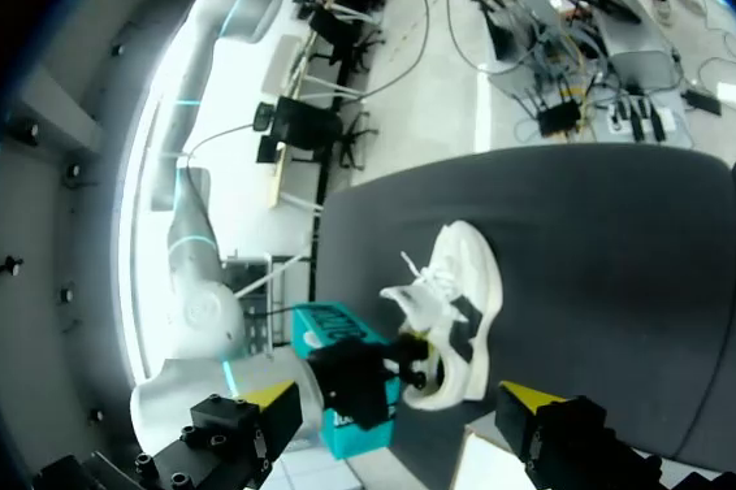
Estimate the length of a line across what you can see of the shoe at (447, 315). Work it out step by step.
Physical size ~ 24.2 cm
Edges: (433, 249), (465, 398)
Size in pixels = sqrt((465 - 433)**2 + (398 - 249)**2) = 152 px
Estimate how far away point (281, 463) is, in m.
2.582
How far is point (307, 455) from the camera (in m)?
2.830
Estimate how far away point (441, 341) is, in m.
0.369
